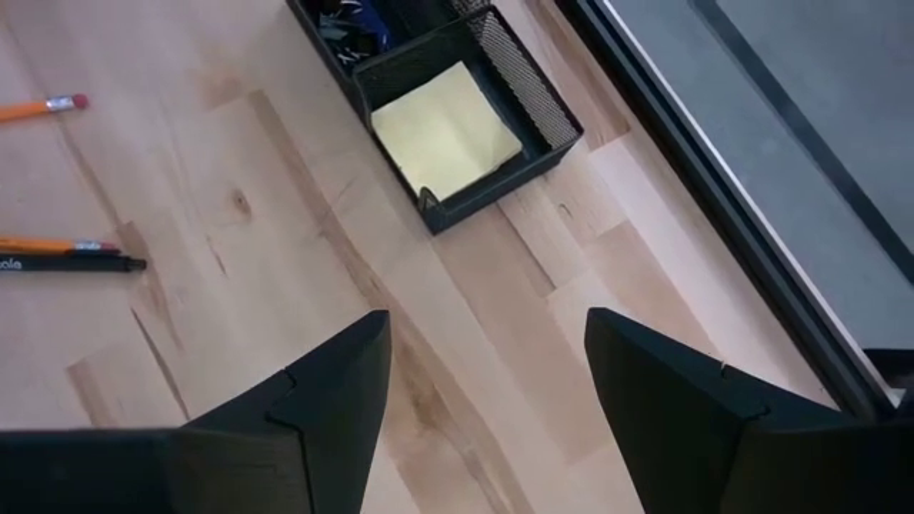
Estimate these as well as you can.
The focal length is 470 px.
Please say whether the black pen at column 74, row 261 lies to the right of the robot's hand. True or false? false
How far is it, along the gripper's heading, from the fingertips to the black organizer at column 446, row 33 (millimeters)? 235mm
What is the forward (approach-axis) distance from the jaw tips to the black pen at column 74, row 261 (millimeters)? 157mm
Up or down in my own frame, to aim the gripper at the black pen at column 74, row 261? down
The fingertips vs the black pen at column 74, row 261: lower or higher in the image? lower
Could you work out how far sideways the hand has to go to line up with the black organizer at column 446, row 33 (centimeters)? 1.8cm left
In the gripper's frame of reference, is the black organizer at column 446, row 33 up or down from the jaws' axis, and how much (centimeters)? 8.5cm up
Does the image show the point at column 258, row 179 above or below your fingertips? above
